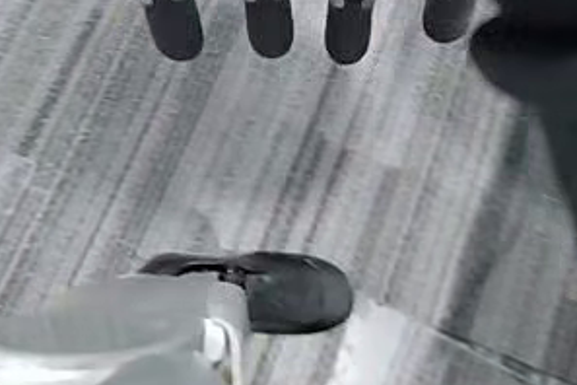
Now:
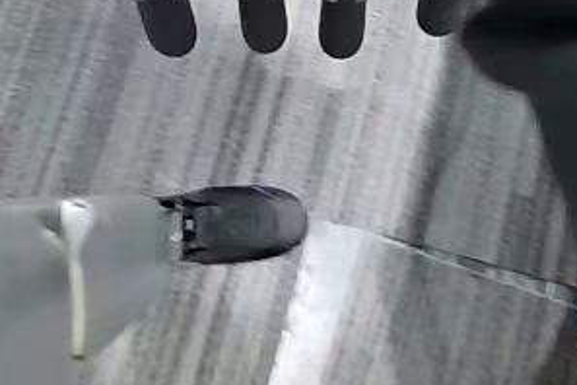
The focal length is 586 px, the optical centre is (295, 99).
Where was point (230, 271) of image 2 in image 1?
[270, 341]
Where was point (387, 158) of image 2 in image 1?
[439, 244]
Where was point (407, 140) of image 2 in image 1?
[460, 229]
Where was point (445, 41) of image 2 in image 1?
[508, 133]
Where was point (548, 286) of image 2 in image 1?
out of view
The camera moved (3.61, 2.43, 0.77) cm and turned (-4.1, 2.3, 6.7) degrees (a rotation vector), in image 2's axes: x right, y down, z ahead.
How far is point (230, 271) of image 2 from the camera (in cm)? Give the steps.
Same point in image 1: (270, 341)
Lens distortion: small
Corrected for the turn = (270, 341) rotated by (4.1, -2.3, -6.7) degrees = (273, 296)
Disparity in x = 273 − 230 = 43 px
Pixels from centre = 273 − 295 = -22 px
Depth = (focal length × move right − pixels from centre × move ahead) ÷ disparity = (586 × 3.61 − (-22) × 0.77) ÷ 43 = (2115.46 − (-16.94)) ÷ 43 = 2132.4 ÷ 43 = 49.6 cm
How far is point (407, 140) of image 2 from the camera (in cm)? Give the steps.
Same point in image 1: (460, 229)
Lens distortion: small
Corrected for the turn = (460, 229) rotated by (4.1, -2.3, -6.7) degrees = (444, 166)
Disparity in x = 444 − 407 = 37 px
Pixels from centre = 444 − 295 = 149 px
Depth = (focal length × move right − pixels from centre × move ahead) ÷ disparity = (586 × 3.61 − 149 × 0.77) ÷ 37 = (2115.46 − 114.73) ÷ 37 = 2000.73 ÷ 37 = 54.1 cm
